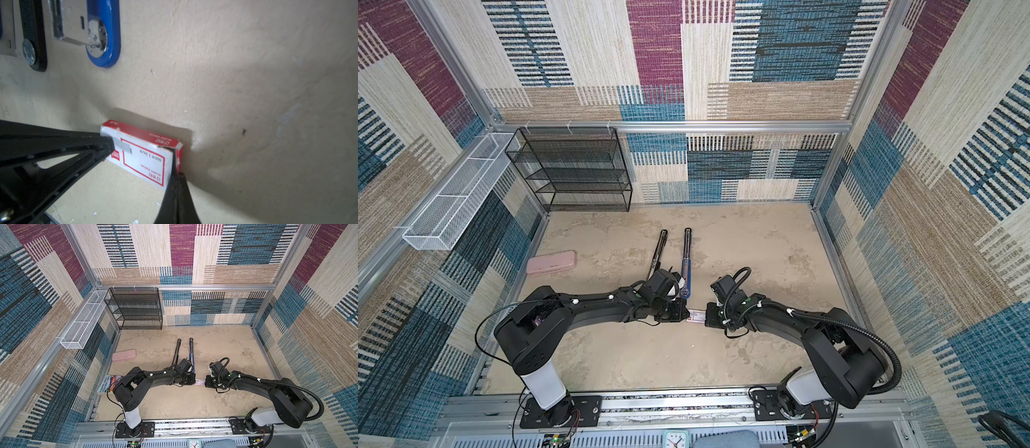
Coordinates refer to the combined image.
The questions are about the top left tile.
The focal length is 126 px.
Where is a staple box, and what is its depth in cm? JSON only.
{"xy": [143, 155], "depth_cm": 9.7}
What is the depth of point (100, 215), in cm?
17.1
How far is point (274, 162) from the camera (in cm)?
7.5
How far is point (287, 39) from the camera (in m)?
0.063
